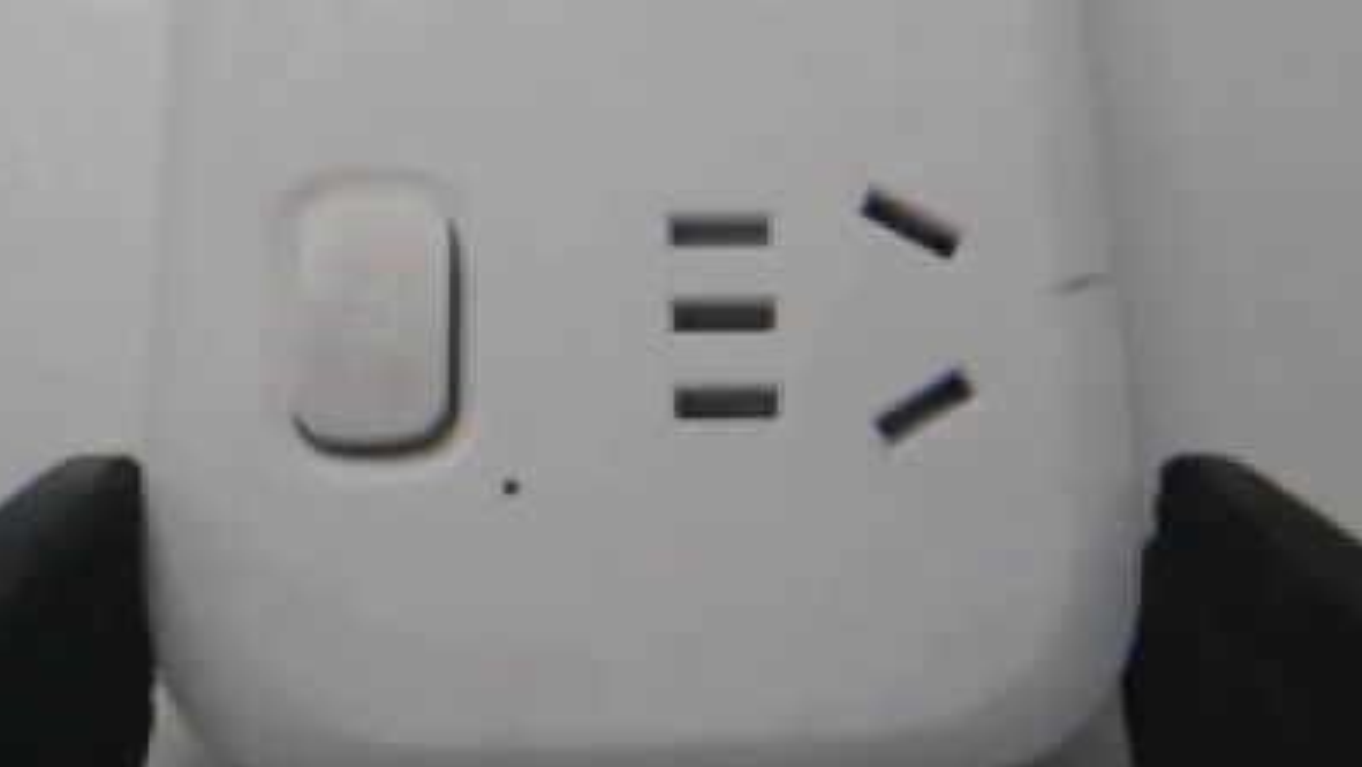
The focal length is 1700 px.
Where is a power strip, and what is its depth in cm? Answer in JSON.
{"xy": [648, 589], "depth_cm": 11.8}
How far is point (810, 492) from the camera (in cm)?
12.1
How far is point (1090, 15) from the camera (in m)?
0.168
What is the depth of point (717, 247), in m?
0.126
